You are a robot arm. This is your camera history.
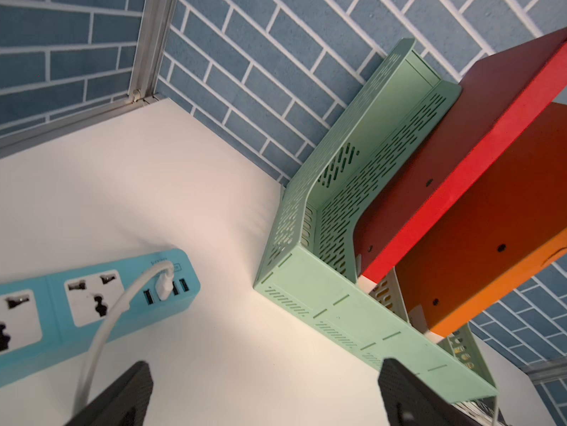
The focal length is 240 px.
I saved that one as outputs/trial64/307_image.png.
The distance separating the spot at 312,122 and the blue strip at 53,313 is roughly 42.6 centimetres.
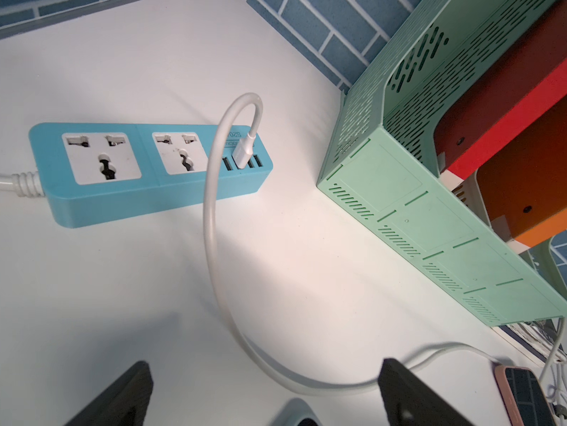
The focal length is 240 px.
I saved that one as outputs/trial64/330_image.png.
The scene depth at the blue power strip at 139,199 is 14.7 centimetres.
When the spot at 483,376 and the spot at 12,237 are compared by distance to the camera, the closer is the spot at 12,237.
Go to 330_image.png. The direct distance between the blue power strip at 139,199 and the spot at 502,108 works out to 29.5 centimetres.
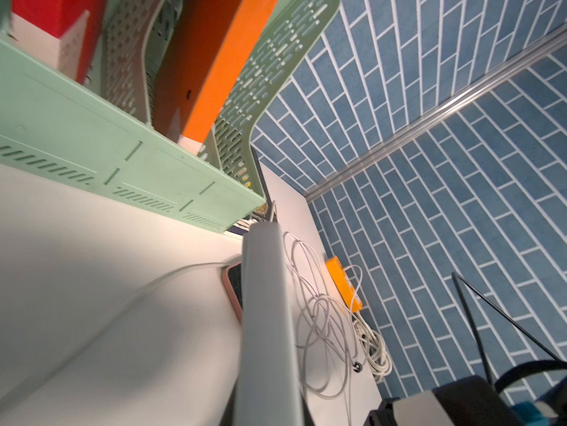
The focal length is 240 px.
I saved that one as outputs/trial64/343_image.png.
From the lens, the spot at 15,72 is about 12.2 centimetres away.
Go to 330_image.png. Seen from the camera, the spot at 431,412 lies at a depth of 6.8 centimetres.
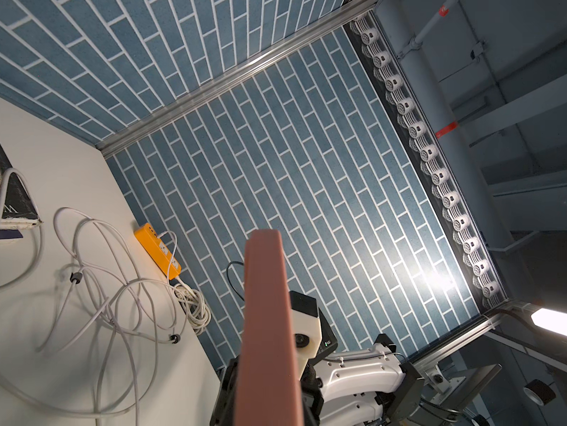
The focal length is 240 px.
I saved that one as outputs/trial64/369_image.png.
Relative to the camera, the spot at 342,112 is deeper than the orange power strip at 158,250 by 15.4 centimetres.
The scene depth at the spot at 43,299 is 26.7 centimetres.
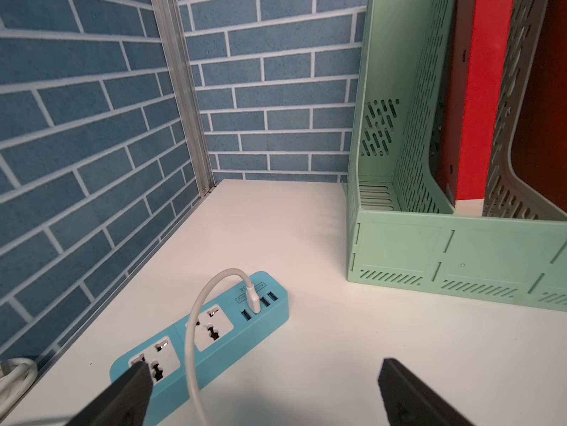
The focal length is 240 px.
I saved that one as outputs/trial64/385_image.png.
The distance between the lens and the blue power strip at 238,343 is 19.9 centimetres.
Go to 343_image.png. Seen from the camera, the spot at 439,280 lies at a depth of 63.7 centimetres.
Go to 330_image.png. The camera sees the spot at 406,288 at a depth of 29.4 centimetres.
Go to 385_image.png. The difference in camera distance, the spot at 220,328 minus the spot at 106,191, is -12.9 centimetres.
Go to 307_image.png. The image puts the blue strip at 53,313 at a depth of 14.0 centimetres.
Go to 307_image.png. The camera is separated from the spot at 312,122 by 44.9 centimetres.
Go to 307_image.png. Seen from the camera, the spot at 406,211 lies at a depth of 24.2 centimetres.
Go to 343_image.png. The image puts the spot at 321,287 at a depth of 57.9 centimetres.
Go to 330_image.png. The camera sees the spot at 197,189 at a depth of 17.4 centimetres.
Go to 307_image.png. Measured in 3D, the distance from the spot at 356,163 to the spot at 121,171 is 36.4 centimetres.
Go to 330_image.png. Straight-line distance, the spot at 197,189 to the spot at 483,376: 38.9 centimetres.
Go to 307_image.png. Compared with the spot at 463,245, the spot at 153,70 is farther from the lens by 14.7 centimetres.
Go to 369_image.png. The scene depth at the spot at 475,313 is 78.5 centimetres.
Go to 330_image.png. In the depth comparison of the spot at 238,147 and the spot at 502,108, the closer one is the spot at 238,147.
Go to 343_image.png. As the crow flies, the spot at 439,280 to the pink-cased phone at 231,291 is 58.7 centimetres.
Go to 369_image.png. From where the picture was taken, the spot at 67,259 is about 33.1 centimetres away.
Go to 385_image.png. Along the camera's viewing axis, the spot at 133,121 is 37.6 centimetres out.
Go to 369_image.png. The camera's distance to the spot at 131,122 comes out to 63.3 centimetres.
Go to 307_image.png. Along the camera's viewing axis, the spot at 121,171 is 28.1 centimetres out.
